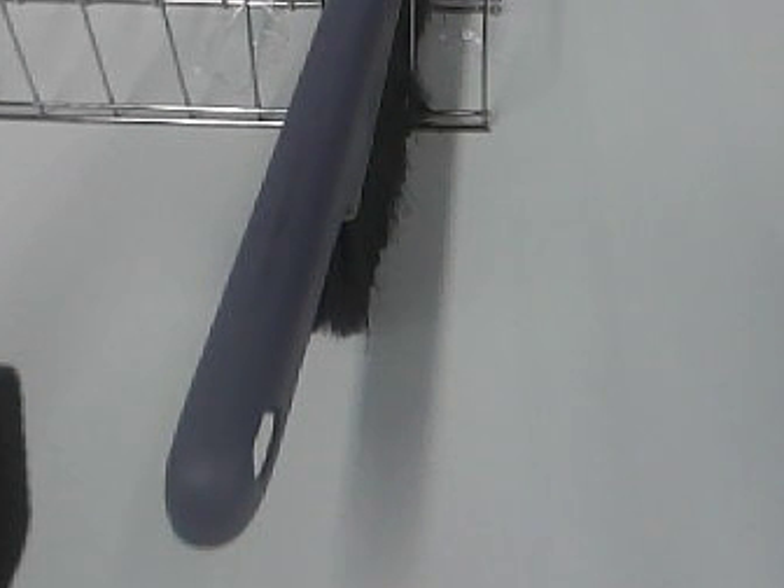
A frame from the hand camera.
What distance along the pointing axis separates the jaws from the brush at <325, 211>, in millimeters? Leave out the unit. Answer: 271
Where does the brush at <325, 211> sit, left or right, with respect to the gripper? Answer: left
